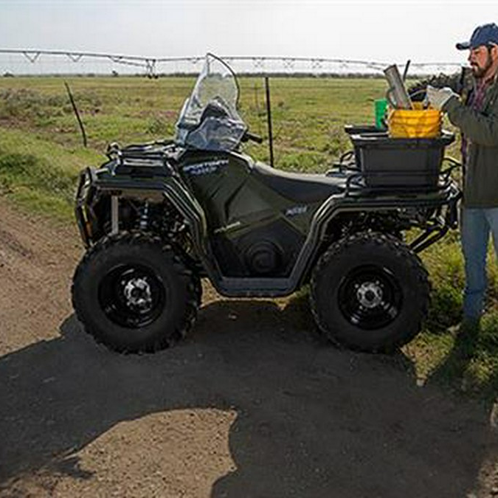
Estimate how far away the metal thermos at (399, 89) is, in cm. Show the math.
Edge pixels: (389, 65), (405, 109)
Actual size across the view ~ 30.3 cm
Size in the image = sqrt((405 - 389)**2 + (109 - 65)**2) = 47 px
Focal length ~ 740 px
Depth = focal length * actual size / size in the image = 740 * 30.3 / 47 = 477.1 cm
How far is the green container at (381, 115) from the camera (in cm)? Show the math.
Edge pixels: (380, 98), (380, 128)
Actual size across the view ~ 22.5 cm
Size in the image = 128 - 98 = 30 px
Depth = focal length * actual size / size in the image = 740 * 22.5 / 30 = 555.0 cm
